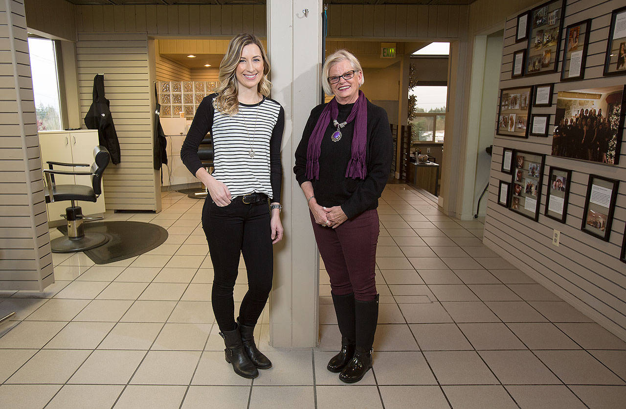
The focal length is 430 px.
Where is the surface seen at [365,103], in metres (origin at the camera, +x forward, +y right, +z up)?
(1.99, 0.24, 0.47)

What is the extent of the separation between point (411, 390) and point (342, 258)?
29.4 inches

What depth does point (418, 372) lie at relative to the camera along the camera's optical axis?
2.29 m

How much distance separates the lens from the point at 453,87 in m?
5.61

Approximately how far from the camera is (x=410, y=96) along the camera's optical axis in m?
9.04

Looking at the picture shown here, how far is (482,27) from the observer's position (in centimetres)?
498

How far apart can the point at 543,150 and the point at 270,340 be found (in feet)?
8.72

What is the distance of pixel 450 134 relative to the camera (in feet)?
18.8

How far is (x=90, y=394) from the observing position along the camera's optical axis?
2.07 metres

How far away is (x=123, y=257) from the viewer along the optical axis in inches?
158

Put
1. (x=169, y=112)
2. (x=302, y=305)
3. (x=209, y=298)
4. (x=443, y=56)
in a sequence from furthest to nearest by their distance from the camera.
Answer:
(x=443, y=56) > (x=169, y=112) > (x=209, y=298) > (x=302, y=305)

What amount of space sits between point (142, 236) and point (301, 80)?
10.7ft

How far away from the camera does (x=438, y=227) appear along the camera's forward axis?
5246mm

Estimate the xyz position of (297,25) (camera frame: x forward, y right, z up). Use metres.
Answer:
(2.17, -0.08, 0.91)

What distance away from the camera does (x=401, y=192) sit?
744 centimetres

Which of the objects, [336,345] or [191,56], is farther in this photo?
[191,56]

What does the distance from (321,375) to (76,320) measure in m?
1.70

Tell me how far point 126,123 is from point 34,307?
3.23 metres

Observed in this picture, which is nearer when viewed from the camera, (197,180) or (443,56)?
(197,180)

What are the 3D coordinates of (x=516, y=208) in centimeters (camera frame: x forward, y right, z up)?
(387, 185, -4)

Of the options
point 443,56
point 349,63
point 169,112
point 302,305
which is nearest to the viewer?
point 349,63

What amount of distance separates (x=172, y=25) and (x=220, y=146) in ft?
14.2

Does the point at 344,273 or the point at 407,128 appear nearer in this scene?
the point at 344,273
